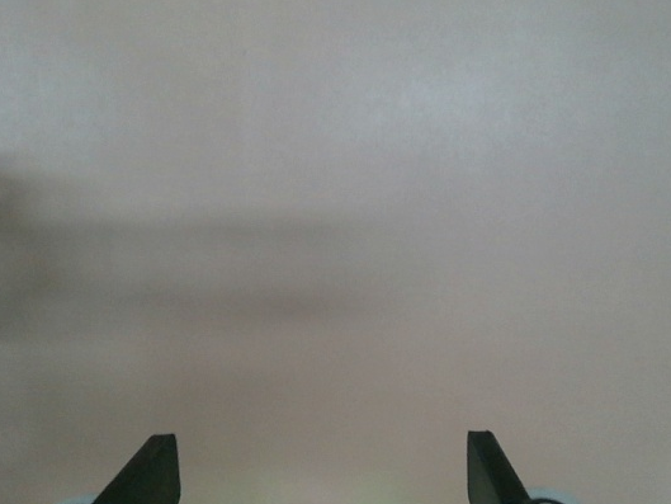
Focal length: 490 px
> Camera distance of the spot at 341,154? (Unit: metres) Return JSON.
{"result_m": 0.623}
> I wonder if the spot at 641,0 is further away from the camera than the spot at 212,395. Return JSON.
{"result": false}
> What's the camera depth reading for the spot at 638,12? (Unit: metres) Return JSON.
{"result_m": 0.564}
